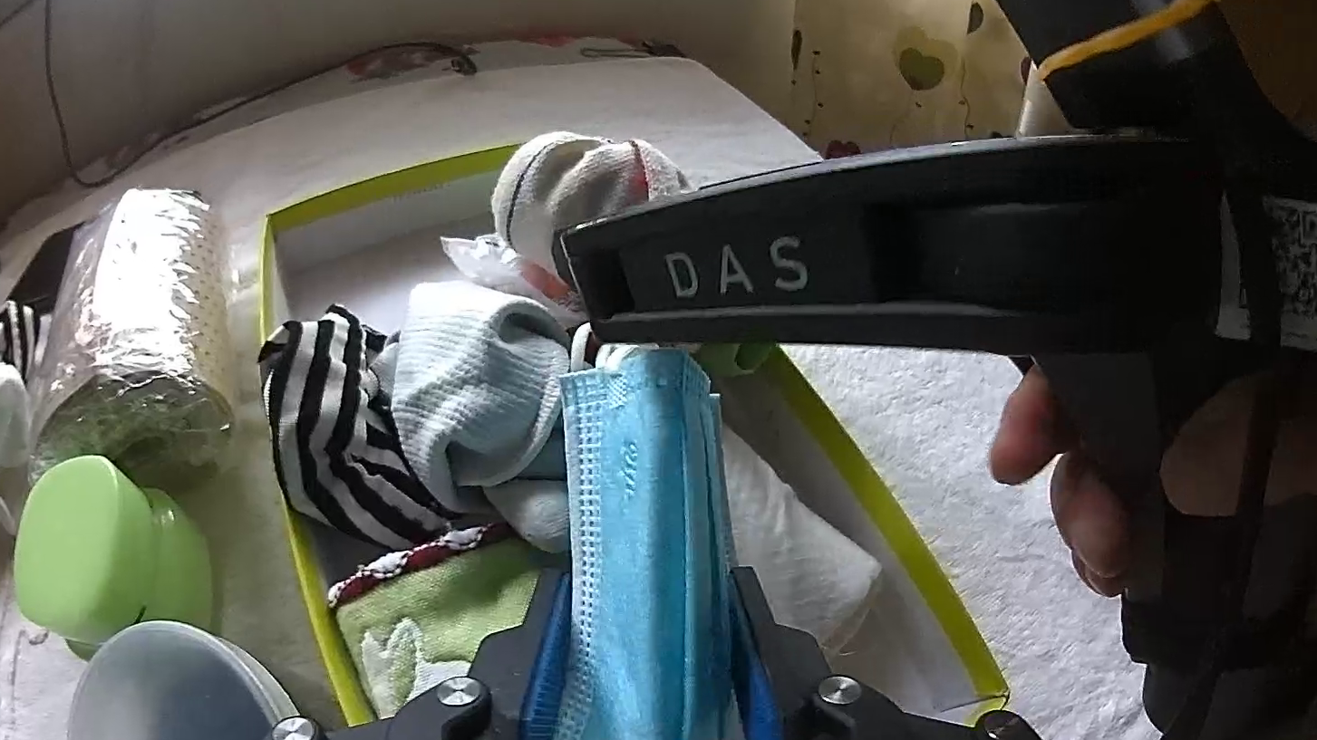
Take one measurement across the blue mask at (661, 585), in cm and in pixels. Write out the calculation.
Real size ≈ 2.9 cm
Edges: (572, 583), (730, 588)
Apparent size = √((730 - 572)² + (588 - 583)²) = 158 px
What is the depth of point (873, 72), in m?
0.454
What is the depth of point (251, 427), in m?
0.167
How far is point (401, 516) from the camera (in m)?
0.137
